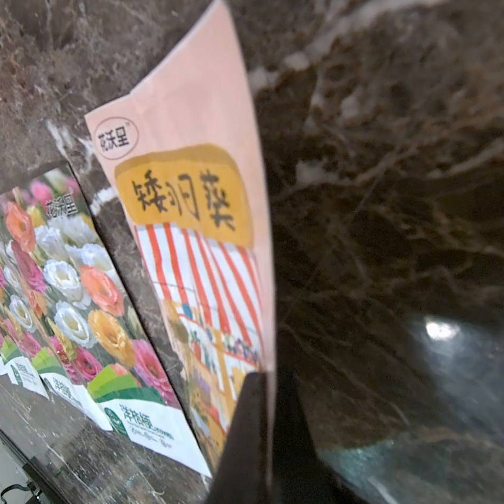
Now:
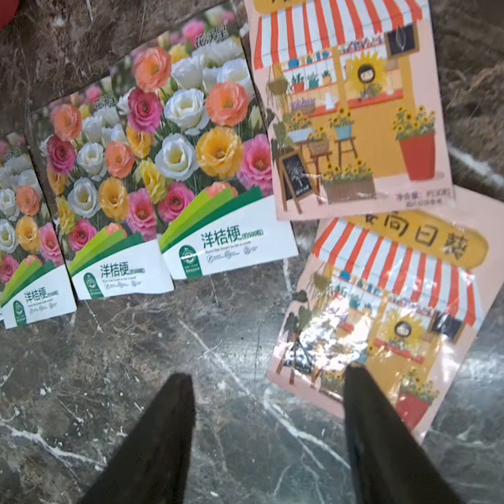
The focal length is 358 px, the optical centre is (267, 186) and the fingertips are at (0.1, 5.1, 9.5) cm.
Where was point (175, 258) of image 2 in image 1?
[103, 412]
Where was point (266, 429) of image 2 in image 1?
out of view
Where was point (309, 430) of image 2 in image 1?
out of view
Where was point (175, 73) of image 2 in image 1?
[39, 241]
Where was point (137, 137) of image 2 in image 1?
[32, 294]
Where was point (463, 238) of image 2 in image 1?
out of view
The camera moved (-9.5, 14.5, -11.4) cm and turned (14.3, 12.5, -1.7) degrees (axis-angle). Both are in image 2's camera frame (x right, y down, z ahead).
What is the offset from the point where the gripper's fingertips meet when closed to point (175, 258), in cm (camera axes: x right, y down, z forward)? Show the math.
Match in image 1: (103, 412)
Lens distortion: small
Without the rotation = (103, 412) rotated by (-14.3, -12.5, 1.7) degrees = (-77, 614)
Parallax in y = 614 − 258 = 356 px
Pixels from centre = 614 − 186 = 428 px
Depth = (focal length × move down − pixels from centre × move ahead) / parallax = (358 × 14.5 − 428 × (-11.4)) / 356 = (5191 − (-4879.2)) / 356 = 10070.2 / 356 = 28.3 cm
Right of the camera ≈ -7.3 cm
Down from the camera ≈ 5.4 cm
From the fingertips = (right, down, depth) − fingertips = (-7.3, 5.4, 28.3) − (0.1, 5.1, 9.5) = (-7.4, 0.3, 18.8) cm
Between the fingers? no
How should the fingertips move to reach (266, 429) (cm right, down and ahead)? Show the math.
Match in image 1: out of view, so can't triangulate
Depth by eye ≈ 28.9 cm
Right of the camera ≈ -0.1 cm
Down from the camera ≈ 18.4 cm
From the fingertips = (right, down, depth) − fingertips = (-0.1, 18.4, 28.9) − (0.1, 5.1, 9.5) = (-0.2, 13.3, 19.4) cm
Between the fingers? no
